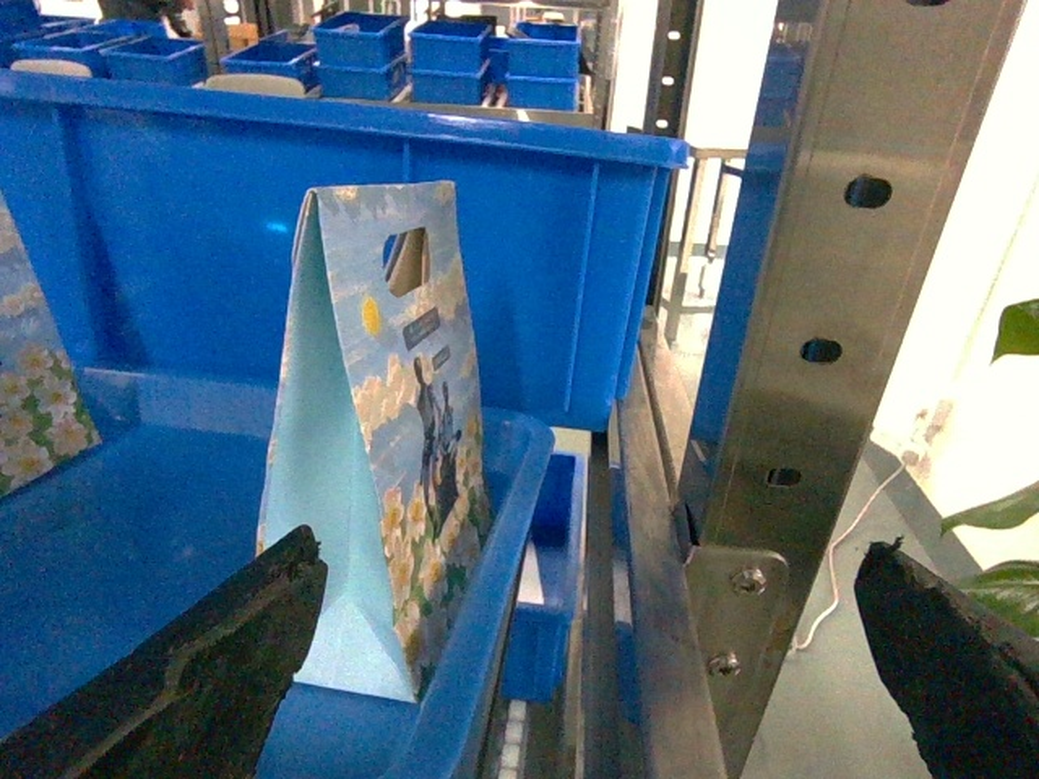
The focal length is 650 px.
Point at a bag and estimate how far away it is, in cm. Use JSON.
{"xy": [382, 471], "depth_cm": 18.6}
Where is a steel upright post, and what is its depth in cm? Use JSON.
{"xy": [812, 375], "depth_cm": 20.7}
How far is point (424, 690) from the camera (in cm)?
21.6
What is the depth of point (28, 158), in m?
0.35
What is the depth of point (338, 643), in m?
0.21
